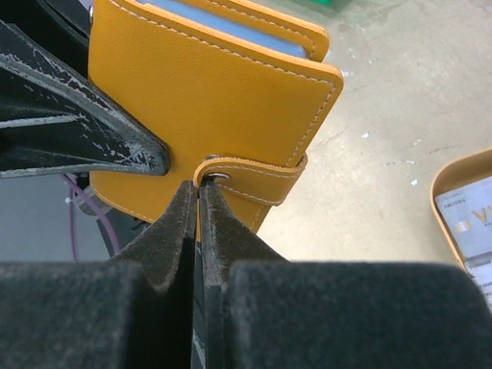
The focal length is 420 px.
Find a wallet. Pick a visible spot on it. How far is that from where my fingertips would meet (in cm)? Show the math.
Where the fingertips would meet: at (198, 187), depth ≈ 15.0 cm
Wallet: at (233, 99), depth ≈ 12.4 cm
Ahead = object depth - fingertip depth = 12.4 - 15.0 = -2.6 cm
Right of the fingertips ≈ 1.1 cm
Down from the fingertips ≈ -2.9 cm
Straight-line distance = √(ahead² + right² + down²) = √((-2.6)² + 1.1² + (-2.9)²) = 4.0 cm
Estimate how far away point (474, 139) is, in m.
0.413
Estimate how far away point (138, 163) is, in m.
0.149
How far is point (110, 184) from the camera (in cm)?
17.4
